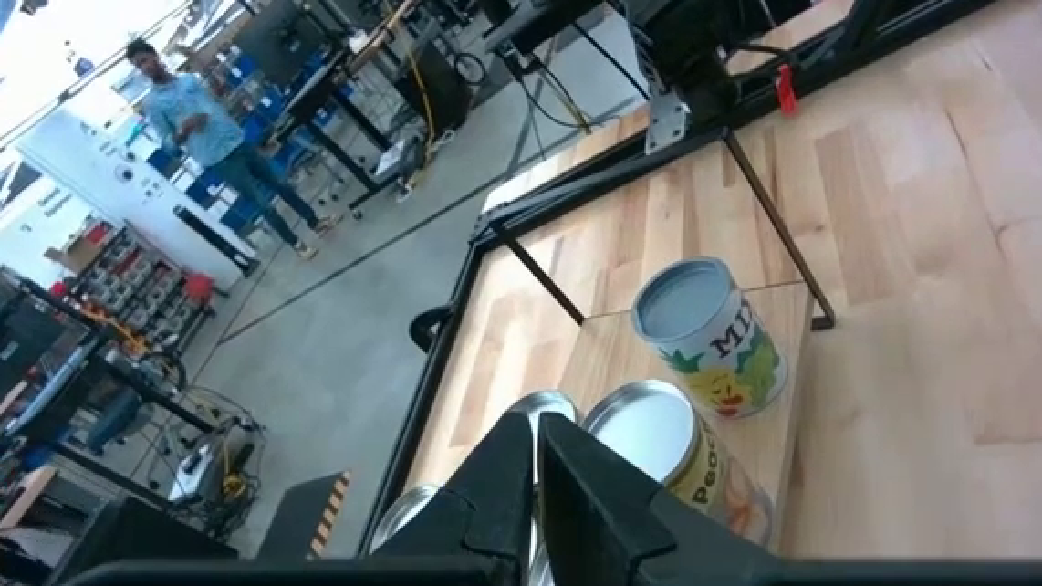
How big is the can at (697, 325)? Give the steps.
Actual size ≈ 10.5 cm
Edge pixels: (664, 271), (752, 412)
Apparent size = √((752 - 664)² + (412 - 271)²) = 166 px
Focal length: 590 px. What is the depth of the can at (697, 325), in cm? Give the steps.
Distance from the camera = focal length × actual size / apparent size = 590 × 10.5 / 166 = 37.3 cm
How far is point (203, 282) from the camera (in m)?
5.792
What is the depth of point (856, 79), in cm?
57.9
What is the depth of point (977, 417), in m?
0.333
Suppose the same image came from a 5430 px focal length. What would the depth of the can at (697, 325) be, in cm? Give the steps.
Distance from the camera = focal length × actual size / apparent size = 5430 × 10.5 / 166 = 343.5 cm
